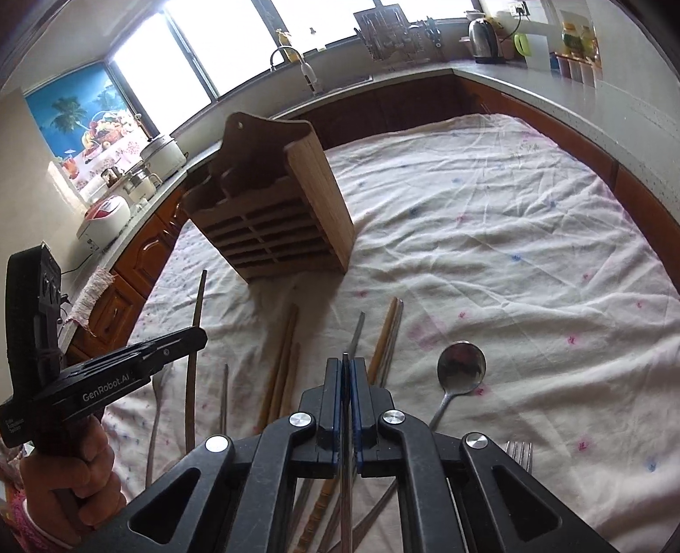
Checking: how far is point (x=440, y=341) from point (x=345, y=109), in cm? 114.9
I want to know how far point (x=440, y=341) is from the camera. [cm] 19.0
Camera distance of point (x=477, y=336), in cm? 17.9
Along the viewing direction, how far away is point (x=494, y=371), in cm? 15.7
Distance of point (x=148, y=233) from the lens, in cm? 101.0
Given point (x=345, y=109) and point (x=331, y=421), return the one farther from the camera. point (x=345, y=109)
Please report the distance between the lens and point (x=537, y=389). [cm] 13.3
